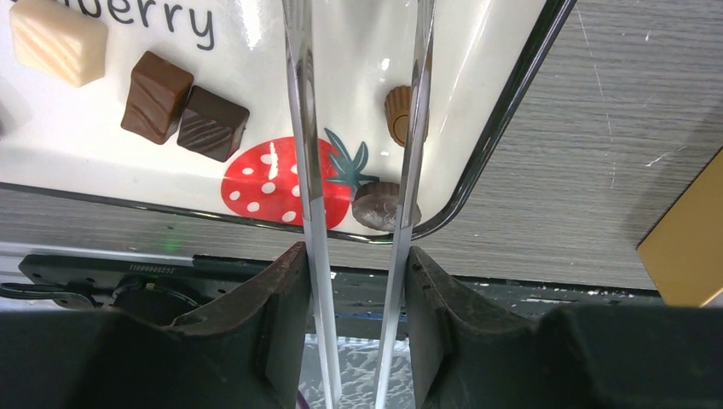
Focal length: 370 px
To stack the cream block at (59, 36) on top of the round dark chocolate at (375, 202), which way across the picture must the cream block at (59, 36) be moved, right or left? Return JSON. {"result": "right"}
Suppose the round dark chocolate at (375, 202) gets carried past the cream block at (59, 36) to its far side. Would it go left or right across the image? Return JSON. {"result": "left"}
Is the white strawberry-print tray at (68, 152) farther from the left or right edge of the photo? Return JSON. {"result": "right"}
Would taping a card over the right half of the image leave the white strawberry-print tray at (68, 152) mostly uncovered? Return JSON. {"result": "yes"}
